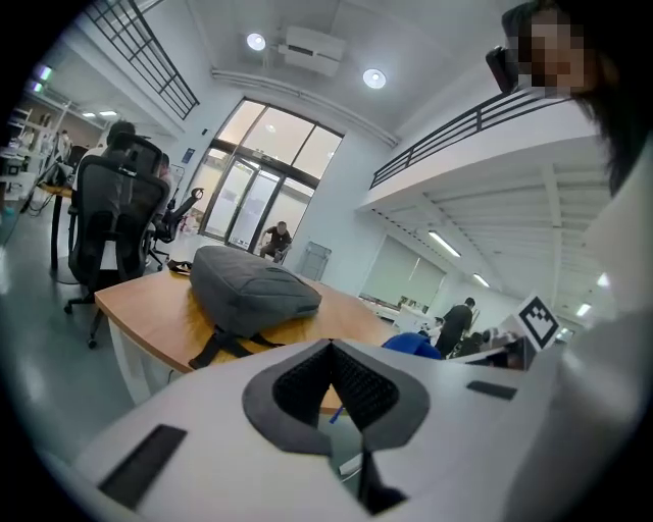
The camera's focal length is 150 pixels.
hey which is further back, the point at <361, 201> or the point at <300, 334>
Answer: the point at <361, 201>
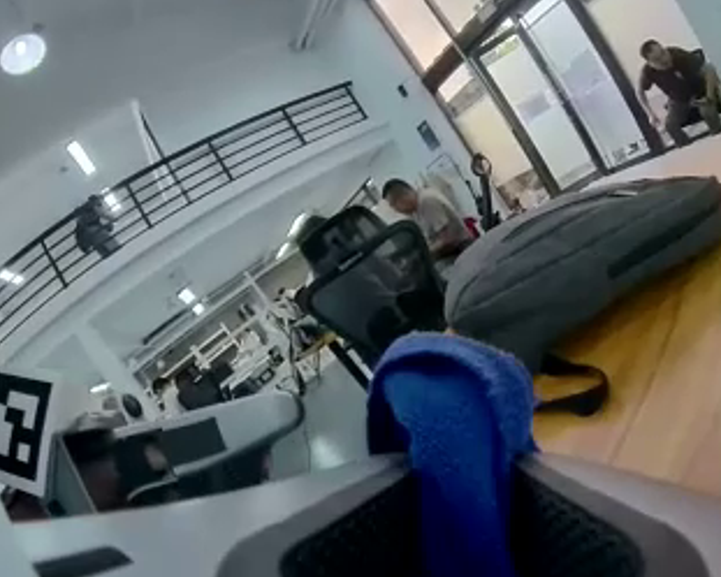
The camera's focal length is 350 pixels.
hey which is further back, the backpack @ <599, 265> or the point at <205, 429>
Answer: the backpack @ <599, 265>
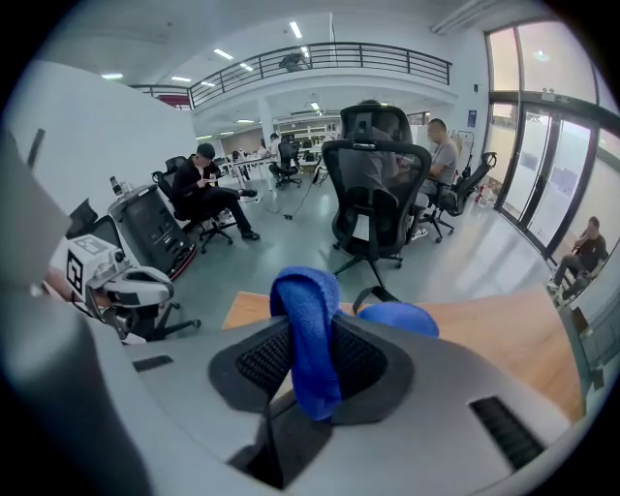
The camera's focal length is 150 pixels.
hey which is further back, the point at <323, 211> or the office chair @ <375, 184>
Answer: the point at <323, 211>
